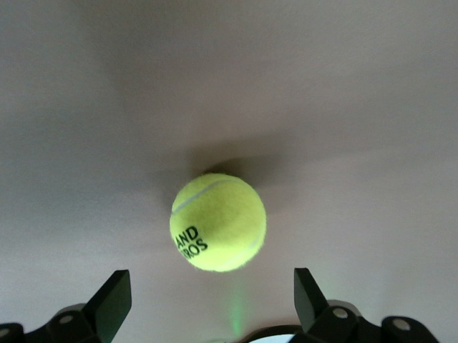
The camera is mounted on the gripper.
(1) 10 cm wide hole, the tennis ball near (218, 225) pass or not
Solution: yes
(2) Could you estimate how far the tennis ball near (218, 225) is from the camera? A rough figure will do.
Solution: Maybe 16 cm.
